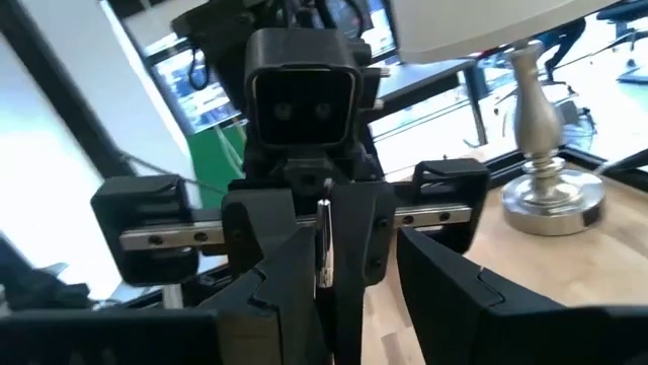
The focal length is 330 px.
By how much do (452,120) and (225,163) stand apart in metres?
2.298

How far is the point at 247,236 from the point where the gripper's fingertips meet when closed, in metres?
0.053

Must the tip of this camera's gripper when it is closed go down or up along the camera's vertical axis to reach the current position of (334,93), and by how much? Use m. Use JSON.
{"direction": "up", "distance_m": 0.058}

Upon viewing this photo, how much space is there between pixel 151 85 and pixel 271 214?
378.6cm

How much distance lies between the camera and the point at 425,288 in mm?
83

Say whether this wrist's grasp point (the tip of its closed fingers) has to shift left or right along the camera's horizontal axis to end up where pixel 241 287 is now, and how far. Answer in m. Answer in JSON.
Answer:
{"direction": "left", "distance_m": 0.028}

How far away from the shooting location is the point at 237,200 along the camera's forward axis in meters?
0.135

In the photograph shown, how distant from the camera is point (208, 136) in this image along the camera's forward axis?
11.031 feet

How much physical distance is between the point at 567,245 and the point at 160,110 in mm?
3658

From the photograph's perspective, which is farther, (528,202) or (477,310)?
(528,202)

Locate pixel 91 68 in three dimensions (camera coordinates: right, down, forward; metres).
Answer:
(-2.177, -1.045, 2.969)

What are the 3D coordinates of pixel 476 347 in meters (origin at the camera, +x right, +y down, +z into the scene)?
(0.028, 0.031, 0.062)

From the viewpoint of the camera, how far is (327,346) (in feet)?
0.348

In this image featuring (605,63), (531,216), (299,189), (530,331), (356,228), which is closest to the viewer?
(530,331)

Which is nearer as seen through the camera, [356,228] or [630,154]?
[356,228]

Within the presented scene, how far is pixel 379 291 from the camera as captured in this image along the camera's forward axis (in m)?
0.477

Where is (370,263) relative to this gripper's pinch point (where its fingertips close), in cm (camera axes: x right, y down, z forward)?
(0.8, 1.9, 4.5)

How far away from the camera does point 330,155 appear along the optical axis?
0.559 ft

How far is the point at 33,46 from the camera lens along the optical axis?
461 millimetres

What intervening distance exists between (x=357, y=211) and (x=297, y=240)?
0.050 meters

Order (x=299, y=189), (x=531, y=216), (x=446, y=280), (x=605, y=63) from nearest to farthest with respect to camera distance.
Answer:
(x=446, y=280)
(x=299, y=189)
(x=531, y=216)
(x=605, y=63)

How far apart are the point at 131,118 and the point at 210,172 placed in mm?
909

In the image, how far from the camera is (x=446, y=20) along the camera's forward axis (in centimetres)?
32.3

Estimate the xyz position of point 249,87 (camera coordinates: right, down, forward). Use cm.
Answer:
(-3.4, -4.0, 13.8)

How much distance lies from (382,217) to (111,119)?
3609mm

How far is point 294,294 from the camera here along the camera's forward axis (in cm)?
7.0

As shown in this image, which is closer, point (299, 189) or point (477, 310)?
point (477, 310)
